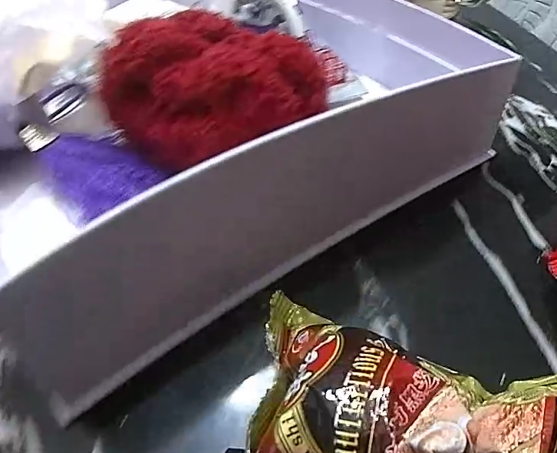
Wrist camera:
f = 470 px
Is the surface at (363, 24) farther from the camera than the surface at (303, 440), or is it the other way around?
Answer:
surface at (363, 24)
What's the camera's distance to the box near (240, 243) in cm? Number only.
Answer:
14.5
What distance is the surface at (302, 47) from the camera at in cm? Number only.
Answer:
17.4
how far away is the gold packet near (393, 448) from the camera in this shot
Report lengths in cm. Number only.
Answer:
8.7
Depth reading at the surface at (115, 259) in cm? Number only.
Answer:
11.6
